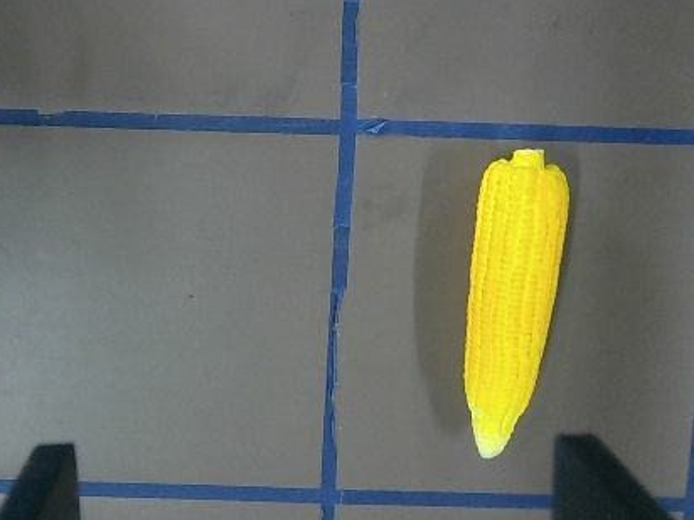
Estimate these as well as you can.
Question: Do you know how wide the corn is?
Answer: Around 46 mm

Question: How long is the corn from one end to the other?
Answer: Around 185 mm

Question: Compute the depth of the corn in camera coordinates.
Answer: Around 444 mm

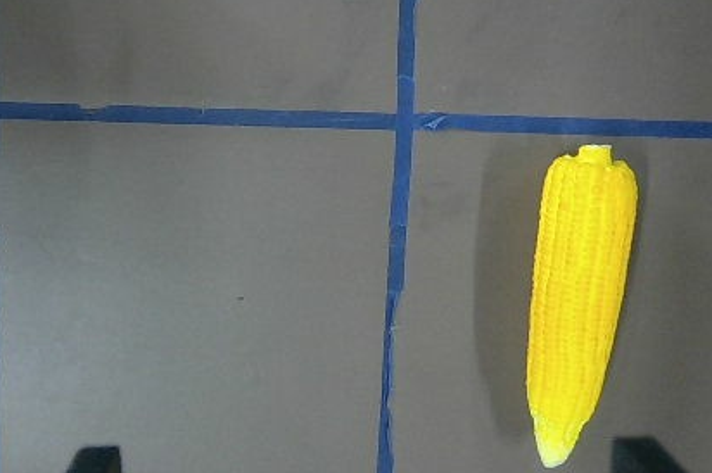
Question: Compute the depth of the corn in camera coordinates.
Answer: Around 432 mm

